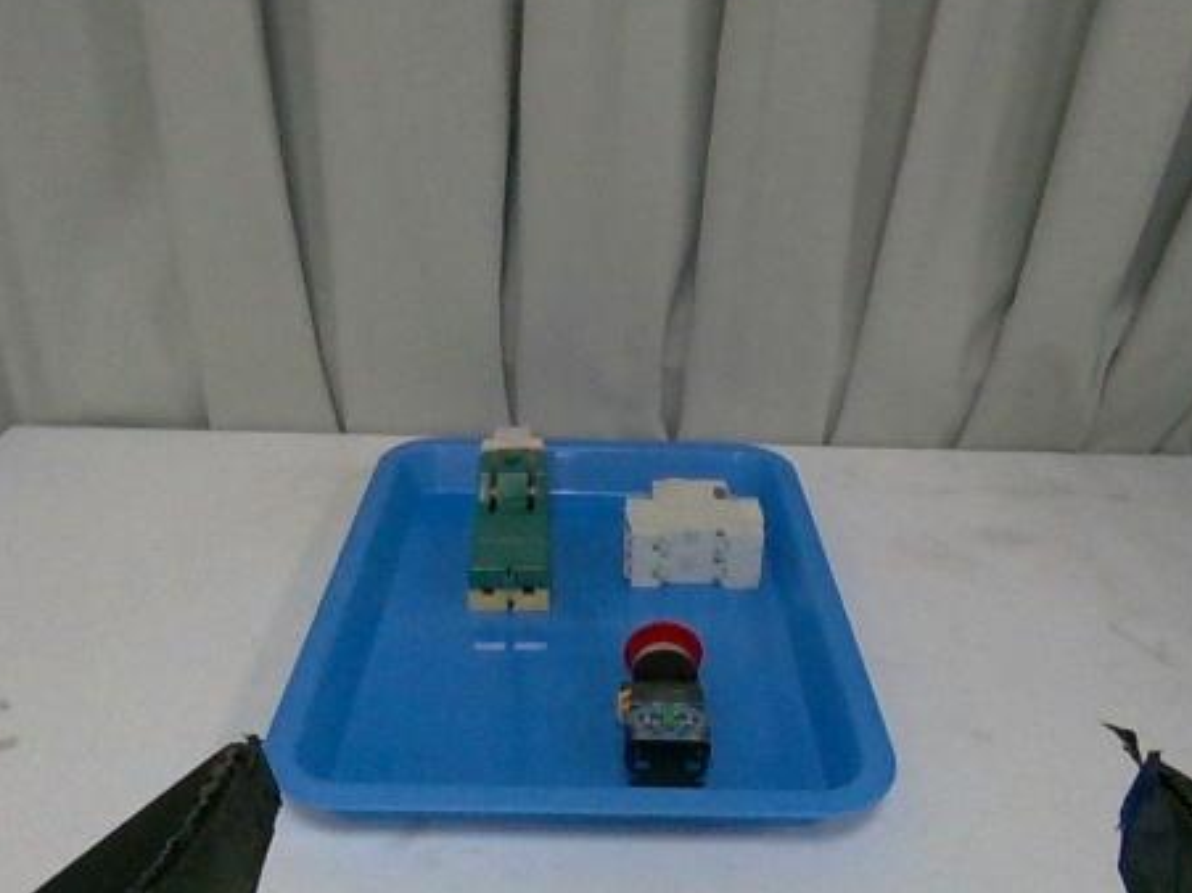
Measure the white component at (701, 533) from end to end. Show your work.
Actual span ≈ 7.5 cm
Endpoints: (624, 531), (762, 535)
Span in pixels = √((762 − 624)² + (535 − 531)²) = 138 px
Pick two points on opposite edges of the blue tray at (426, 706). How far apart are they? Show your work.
Actual span ≈ 25.8 cm
Endpoints: (309, 626), (848, 635)
Span in pixels = √((848 − 309)² + (635 − 626)²) = 539 px
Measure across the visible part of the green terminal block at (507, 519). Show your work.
Actual span ≈ 4.2 cm
Endpoints: (474, 519), (548, 519)
Span in pixels = 548 − 474 = 74 px
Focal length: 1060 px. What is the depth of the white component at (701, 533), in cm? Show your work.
Distance from the camera = focal length × actual span / span in pixels = 1060 × 7.5 / 138 = 57.6 cm
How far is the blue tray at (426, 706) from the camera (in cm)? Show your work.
Distance from the camera = focal length × actual span / span in pixels = 1060 × 25.8 / 539 = 50.7 cm
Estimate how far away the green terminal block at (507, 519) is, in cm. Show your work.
Distance from the camera = focal length × actual span / span in pixels = 1060 × 4.2 / 74 = 60.2 cm
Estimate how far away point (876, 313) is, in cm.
69.0
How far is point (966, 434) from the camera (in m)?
0.75
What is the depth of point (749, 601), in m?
0.58
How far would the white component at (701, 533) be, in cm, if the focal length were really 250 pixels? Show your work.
Distance from the camera = focal length × actual span / span in pixels = 250 × 7.5 / 138 = 13.6 cm
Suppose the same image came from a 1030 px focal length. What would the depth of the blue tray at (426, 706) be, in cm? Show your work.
Distance from the camera = focal length × actual span / span in pixels = 1030 × 25.8 / 539 = 49.3 cm
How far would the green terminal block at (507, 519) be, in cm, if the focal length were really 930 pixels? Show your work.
Distance from the camera = focal length × actual span / span in pixels = 930 × 4.2 / 74 = 52.8 cm
